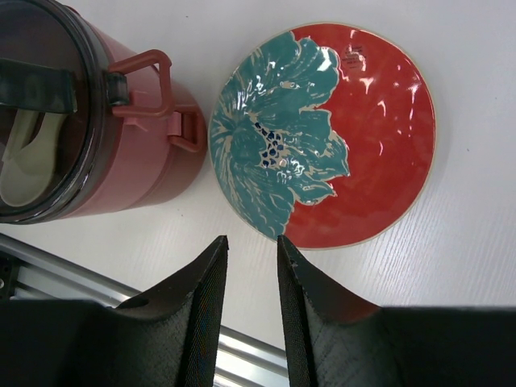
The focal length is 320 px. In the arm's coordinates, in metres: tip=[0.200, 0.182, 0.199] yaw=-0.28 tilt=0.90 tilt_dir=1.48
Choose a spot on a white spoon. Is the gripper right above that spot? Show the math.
White spoon: at (26, 176)
Spot straight below the gripper: (291, 216)
Gap right in the image ≈ -0.152 m
Gap up in the image ≈ 0.032 m
Image right, in the arm's axes = (cos(yaw), sin(yaw)) = (cos(-0.28), sin(-0.28)) = (0.961, -0.276)
Image up, in the arm's axes = (-sin(yaw), cos(yaw)) = (0.276, 0.961)
Move = gap right * image right + gap up * image up = -0.152 * (0.961, -0.276) + 0.032 * (0.276, 0.961) = (-0.137, 0.073) m
Target = tip + move = (0.200, 0.182) + (-0.137, 0.073) = (0.063, 0.255) m
Length of the move = sqrt((-0.137)^2 + 0.073^2) = 0.155 m
Lined up (within 0.02 m)? 0.155 >= 0.02, so no
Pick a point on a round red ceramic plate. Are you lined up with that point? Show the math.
Round red ceramic plate: at (323, 122)
Spot straight below the gripper: (291, 216)
Gap right in the image ≈ 0.031 m
Gap up in the image ≈ 0.093 m
Image right, in the arm's axes = (cos(yaw), sin(yaw)) = (cos(-0.28), sin(-0.28)) = (0.961, -0.276)
Image up, in the arm's axes = (-sin(yaw), cos(yaw)) = (0.276, 0.961)
Move = gap right * image right + gap up * image up = 0.031 * (0.961, -0.276) + 0.093 * (0.276, 0.961) = (0.055, 0.081) m
Target = tip + move = (0.200, 0.182) + (0.055, 0.081) = (0.255, 0.263) m
Length of the move = sqrt(0.055^2 + 0.081^2) = 0.098 m
Lined up (within 0.02 m)? 0.098 >= 0.02, so no
